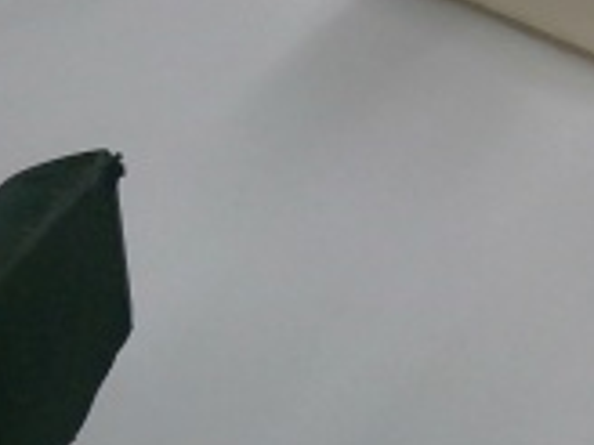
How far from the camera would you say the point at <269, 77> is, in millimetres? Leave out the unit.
380
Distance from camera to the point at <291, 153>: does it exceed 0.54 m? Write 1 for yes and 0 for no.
0
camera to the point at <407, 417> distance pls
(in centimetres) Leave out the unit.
26.0
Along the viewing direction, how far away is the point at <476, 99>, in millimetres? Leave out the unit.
378
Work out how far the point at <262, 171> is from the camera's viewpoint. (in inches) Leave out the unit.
13.3
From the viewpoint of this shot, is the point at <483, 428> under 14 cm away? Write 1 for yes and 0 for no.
0
